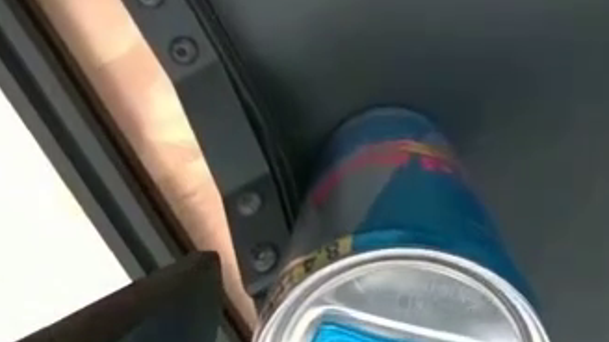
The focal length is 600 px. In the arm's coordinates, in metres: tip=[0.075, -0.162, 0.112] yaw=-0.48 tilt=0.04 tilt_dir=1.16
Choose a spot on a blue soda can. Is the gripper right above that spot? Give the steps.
Blue soda can: at (394, 335)
Going straight down, the gripper lands at: (426, 278)
Gap right in the picture ≈ -0.006 m
Gap up in the picture ≈ -0.003 m
Picture right, in the arm's axes = (cos(yaw), sin(yaw)) = (cos(-0.48), sin(-0.48)) = (0.887, -0.462)
Picture up, in the arm's axes = (-sin(yaw), cos(yaw)) = (0.462, 0.887)
Move = gap right × picture right + gap up × picture up = -0.006 × (0.887, -0.462) + (-0.003) × (0.462, 0.887) = (-0.007, 0.000) m
New position = tip + move = (0.075, -0.162) + (-0.007, 0.000) = (0.068, -0.162) m
Distance to move = √((-0.007)² + 0.000²) = 0.007 m
Lined up (within 0.02 m)? 0.007 < 0.02, so yes
